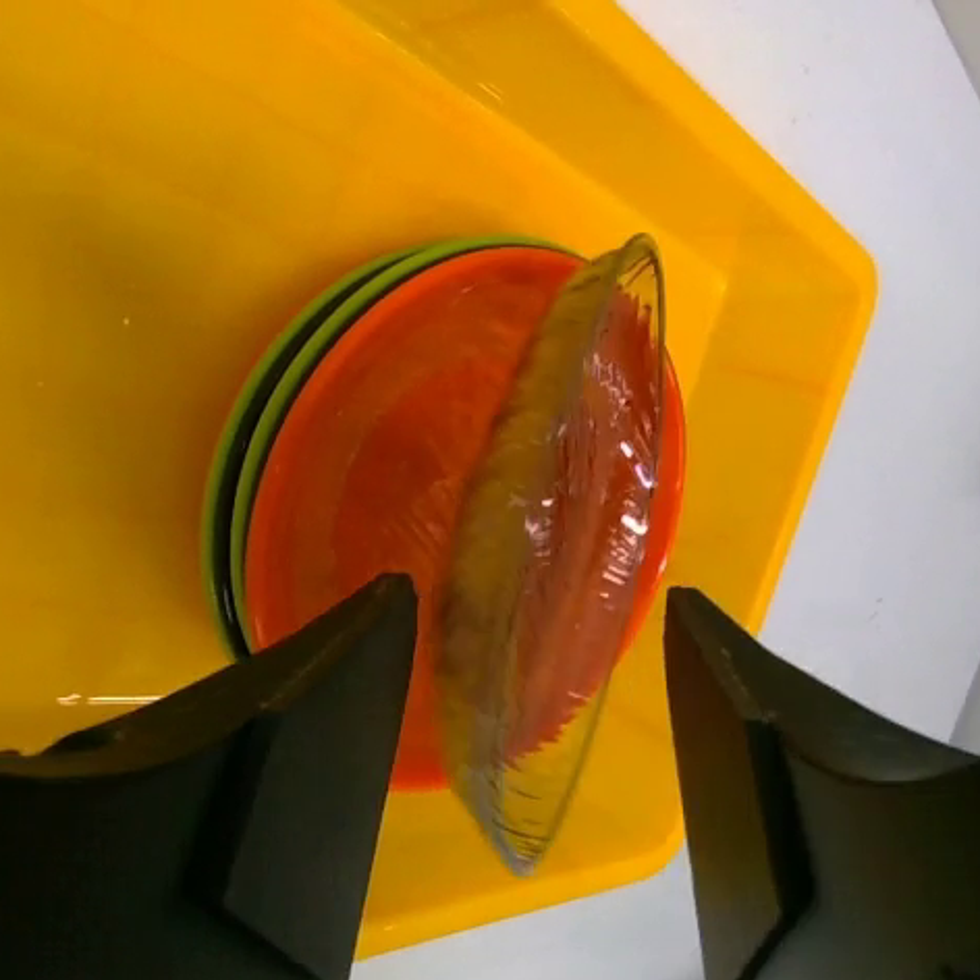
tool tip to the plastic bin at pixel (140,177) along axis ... 9 cm
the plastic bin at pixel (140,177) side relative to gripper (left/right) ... left
